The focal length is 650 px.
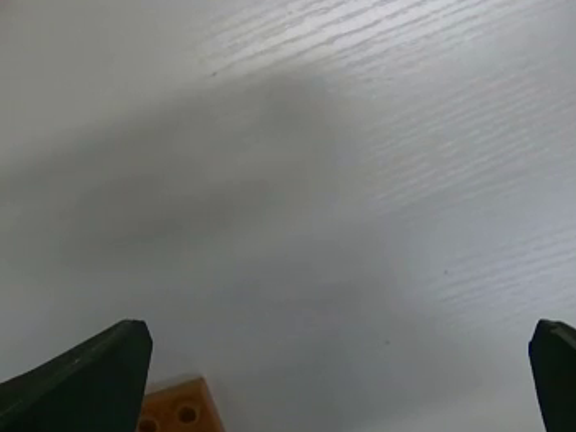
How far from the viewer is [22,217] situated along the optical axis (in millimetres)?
249

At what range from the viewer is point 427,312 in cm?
25.5

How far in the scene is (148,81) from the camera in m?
0.239

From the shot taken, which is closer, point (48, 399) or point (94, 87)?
point (48, 399)

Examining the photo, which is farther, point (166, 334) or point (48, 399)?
point (166, 334)

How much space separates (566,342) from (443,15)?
147 millimetres

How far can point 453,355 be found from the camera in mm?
258

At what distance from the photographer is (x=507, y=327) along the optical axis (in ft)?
0.838

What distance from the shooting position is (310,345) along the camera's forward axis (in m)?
0.258

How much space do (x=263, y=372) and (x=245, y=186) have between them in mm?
75

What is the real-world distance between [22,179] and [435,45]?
0.522 ft

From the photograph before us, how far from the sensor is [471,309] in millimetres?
254

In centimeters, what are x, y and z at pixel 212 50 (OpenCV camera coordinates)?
(-2.6, -5.9, 23.6)

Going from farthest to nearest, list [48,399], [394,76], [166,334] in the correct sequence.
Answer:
[166,334], [394,76], [48,399]

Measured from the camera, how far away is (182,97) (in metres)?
0.239

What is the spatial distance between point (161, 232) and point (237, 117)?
0.052 meters

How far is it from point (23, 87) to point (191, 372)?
123 millimetres

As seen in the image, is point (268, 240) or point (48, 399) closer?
point (48, 399)

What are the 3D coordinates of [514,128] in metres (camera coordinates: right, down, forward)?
(0.086, -0.033, 0.240)

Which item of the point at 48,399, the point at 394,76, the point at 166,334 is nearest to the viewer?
the point at 48,399

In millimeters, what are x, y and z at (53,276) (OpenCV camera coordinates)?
(-89, 23, 253)

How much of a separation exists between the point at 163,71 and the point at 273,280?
87 mm

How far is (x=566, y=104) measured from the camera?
9.36 inches
